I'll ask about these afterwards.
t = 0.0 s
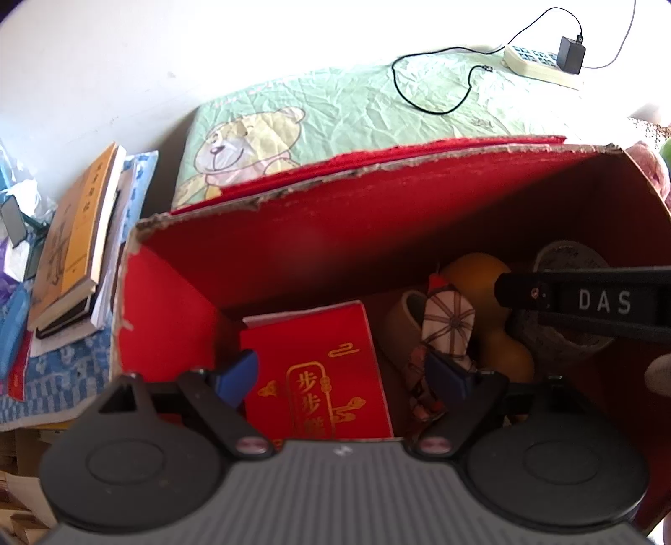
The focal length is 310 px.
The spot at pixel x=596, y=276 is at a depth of 66mm.
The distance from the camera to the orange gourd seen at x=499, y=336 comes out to 179mm.
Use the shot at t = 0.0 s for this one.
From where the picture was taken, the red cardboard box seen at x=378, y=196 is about 145mm away.
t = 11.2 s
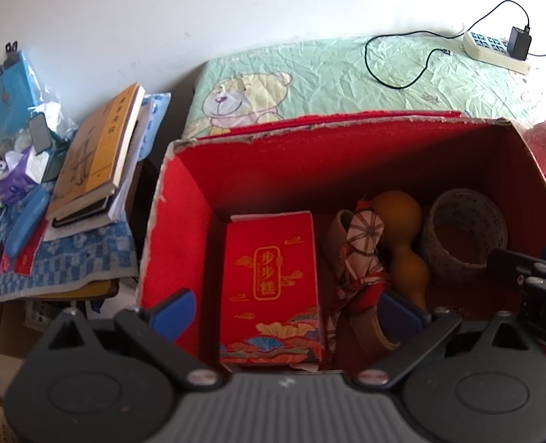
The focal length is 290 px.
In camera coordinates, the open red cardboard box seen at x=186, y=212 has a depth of 238mm.
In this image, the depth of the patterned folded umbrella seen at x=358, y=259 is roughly 227mm.
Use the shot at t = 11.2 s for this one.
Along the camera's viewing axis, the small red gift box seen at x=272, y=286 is 231mm out.
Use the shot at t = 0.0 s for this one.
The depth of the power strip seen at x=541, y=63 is 376mm.
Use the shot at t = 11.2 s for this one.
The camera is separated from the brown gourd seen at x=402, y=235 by 237mm.
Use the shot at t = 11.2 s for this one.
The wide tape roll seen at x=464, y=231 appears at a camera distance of 265mm.
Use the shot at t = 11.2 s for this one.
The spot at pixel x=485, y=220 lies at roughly 230mm from the camera.
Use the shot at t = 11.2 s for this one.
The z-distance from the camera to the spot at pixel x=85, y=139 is 453mm.
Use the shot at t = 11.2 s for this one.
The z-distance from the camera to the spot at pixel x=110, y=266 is 346mm.
